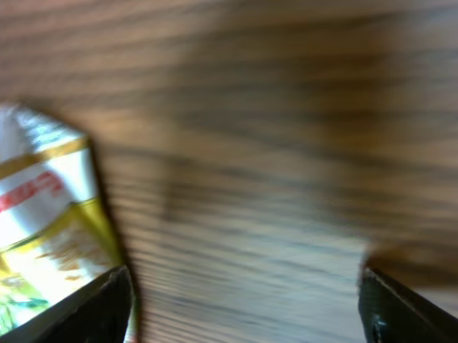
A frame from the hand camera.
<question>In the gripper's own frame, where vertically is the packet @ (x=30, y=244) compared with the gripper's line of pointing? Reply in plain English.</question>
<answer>It's 0.2 centimeters up.</answer>
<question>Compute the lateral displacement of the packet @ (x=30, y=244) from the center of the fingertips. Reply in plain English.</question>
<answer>Looks like 7.6 centimeters to the left.</answer>
